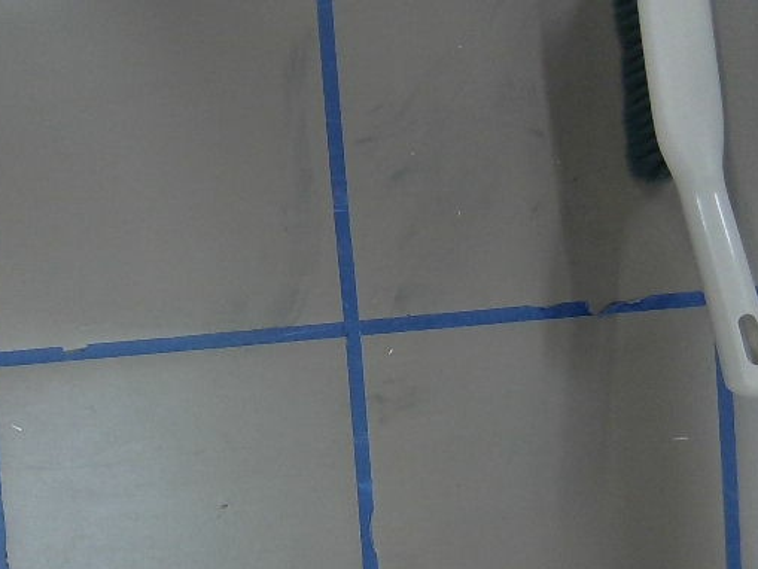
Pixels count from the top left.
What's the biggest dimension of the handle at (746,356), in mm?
120
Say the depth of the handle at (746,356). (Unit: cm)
35.8
